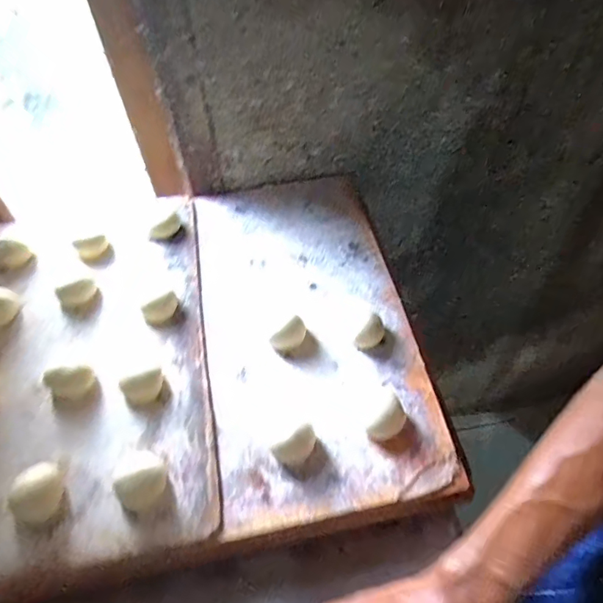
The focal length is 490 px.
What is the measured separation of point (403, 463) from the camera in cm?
43.1

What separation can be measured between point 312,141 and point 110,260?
29.8cm

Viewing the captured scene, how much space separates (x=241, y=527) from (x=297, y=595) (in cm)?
8.1

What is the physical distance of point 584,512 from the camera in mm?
334

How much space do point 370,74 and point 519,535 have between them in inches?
20.22

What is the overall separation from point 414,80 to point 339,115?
0.329ft

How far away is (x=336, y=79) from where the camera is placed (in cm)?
59.0

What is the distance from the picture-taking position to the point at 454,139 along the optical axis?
26.15 inches

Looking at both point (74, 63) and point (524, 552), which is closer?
point (524, 552)

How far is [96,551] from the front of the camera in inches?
15.60

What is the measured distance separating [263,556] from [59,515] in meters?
0.179

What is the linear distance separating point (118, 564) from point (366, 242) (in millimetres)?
414

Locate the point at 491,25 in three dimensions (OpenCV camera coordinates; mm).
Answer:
(212, -307, 542)

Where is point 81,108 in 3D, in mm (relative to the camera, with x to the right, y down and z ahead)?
(-310, -272, 685)

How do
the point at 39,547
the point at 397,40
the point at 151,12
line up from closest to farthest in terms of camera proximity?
the point at 39,547, the point at 151,12, the point at 397,40

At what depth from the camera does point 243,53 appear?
545mm

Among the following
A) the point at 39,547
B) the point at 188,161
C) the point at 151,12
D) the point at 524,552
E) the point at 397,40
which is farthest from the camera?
the point at 188,161

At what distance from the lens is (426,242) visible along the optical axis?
0.805 meters

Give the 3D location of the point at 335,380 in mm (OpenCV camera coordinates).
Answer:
(34, 79, 485)

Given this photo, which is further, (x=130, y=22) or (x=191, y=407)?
(x=130, y=22)

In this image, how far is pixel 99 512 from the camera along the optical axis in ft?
1.354

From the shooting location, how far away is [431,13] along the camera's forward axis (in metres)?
0.524

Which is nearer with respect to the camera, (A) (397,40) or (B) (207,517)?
(B) (207,517)
